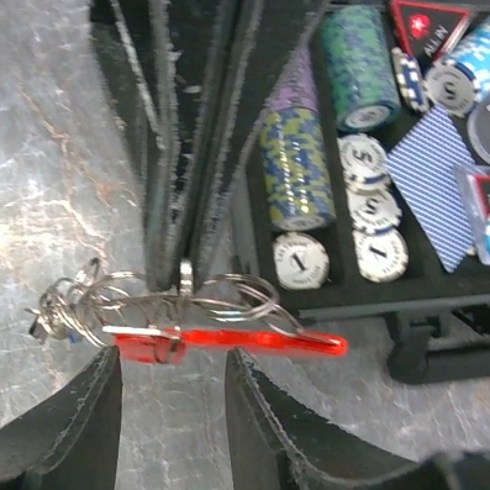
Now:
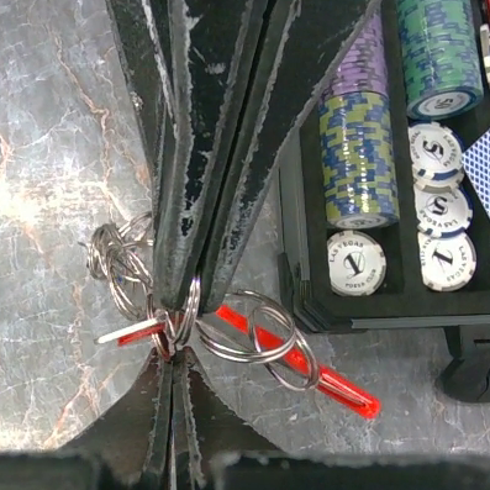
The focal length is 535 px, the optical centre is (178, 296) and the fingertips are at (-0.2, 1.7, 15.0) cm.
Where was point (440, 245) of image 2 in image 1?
[374, 240]
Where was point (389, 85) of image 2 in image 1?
[319, 102]
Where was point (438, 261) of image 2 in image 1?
[374, 255]
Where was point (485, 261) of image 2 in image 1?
[414, 252]
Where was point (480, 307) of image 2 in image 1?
[413, 294]
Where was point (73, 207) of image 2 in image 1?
[39, 225]
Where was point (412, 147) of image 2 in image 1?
[343, 155]
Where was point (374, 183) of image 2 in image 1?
[310, 186]
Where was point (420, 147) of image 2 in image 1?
[350, 156]
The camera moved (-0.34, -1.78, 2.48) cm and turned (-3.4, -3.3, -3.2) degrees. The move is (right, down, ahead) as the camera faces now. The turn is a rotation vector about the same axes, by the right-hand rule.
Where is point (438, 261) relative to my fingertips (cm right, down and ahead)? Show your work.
Match in image 1: (374, 255)
Lens distortion: small
With the camera's turn undone = (374, 255) rotated by (3.4, 3.3, 3.2) degrees = (414, 234)
Shift in y = 234 - 261 = -27 px
Pixels from centre = 234 - 296 = -62 px
Depth = (focal length * move down - pixels from centre * move ahead) / shift = (535 * (-1.78) - (-62) * 2.48) / (-27) = (-952.3 - (-153.76)) / (-27) = -798.54 / (-27) = 29.6 cm
Right of the camera = (x - centre x) * depth / focal length = (438 - 178) * 29.6 / 535 = 14.4 cm
Down from the camera = (y - centre y) * depth / focal length = (261 - 296) * 29.6 / 535 = -1.9 cm
From the fingertips = (right, down, depth) - fingertips = (14.4, -1.9, 29.6) - (-0.2, 1.7, 15.0) = (14.6, -3.6, 14.6) cm
If I closed now, would that point be between the fingertips? no
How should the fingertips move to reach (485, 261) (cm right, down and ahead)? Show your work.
Match in image 1: (414, 252)
Lens distortion: small
With the camera's turn undone = (414, 252) rotated by (3.4, 3.3, 3.2) degrees = (456, 233)
Shift in x = 456 - 485 = -29 px
Pixels from centre = 456 - 178 = 278 px
Depth = (focal length * move right - pixels from centre * move ahead) / shift = (535 * (-0.34) - 278 * 2.48) / (-29) = (-181.9 - 689.44) / (-29) = -871.34 / (-29) = 30.0 cm
Right of the camera ~ 17.4 cm
Down from the camera ~ -2.0 cm
From the fingertips = (right, down, depth) - fingertips = (17.4, -2.0, 30.0) - (-0.2, 1.7, 15.0) = (17.6, -3.7, 15.0) cm
If I closed now, would that point be between the fingertips? no
